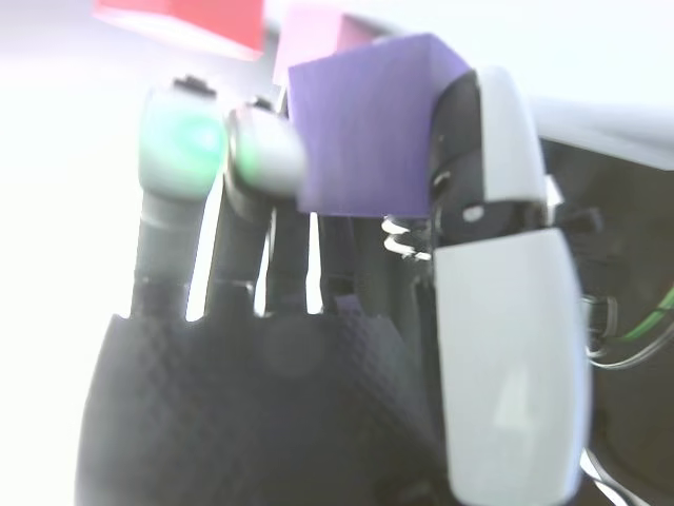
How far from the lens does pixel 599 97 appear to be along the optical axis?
0.269m

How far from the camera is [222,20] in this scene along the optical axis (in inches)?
5.79

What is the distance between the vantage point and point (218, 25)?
0.147 meters

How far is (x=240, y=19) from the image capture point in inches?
6.07

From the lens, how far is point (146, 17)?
135 mm
